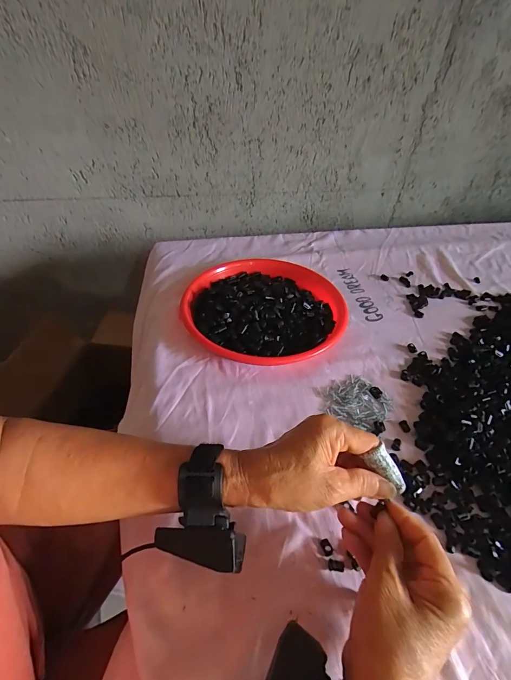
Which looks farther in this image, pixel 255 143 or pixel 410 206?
pixel 410 206

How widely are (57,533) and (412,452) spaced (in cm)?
40.4

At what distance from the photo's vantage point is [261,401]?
436mm

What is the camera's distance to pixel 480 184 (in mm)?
1014

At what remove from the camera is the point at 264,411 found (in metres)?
0.426

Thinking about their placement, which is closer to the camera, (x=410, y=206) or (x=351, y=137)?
(x=351, y=137)

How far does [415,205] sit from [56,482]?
1.106m

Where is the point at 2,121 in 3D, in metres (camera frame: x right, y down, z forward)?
(-0.490, -0.424, 0.667)

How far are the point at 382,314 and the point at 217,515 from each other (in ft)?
1.403

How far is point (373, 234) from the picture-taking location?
2.529 ft

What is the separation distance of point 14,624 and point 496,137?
1294mm

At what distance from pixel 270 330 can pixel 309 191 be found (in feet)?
1.906

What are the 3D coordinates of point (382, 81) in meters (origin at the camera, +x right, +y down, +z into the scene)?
(0.288, -0.583, 0.777)

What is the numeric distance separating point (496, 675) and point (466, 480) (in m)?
0.154

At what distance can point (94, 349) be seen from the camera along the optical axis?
0.875 meters

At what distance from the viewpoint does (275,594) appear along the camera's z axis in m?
0.293

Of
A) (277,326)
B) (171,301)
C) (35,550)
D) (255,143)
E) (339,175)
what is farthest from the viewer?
(339,175)

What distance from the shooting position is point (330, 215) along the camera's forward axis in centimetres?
97.5

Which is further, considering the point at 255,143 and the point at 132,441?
the point at 255,143

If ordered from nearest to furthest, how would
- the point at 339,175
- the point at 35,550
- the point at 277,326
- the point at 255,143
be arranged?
the point at 35,550, the point at 277,326, the point at 255,143, the point at 339,175

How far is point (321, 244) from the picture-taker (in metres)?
0.731

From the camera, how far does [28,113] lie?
67.1 cm

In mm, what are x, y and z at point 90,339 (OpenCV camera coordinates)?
(-418, -1, 873)
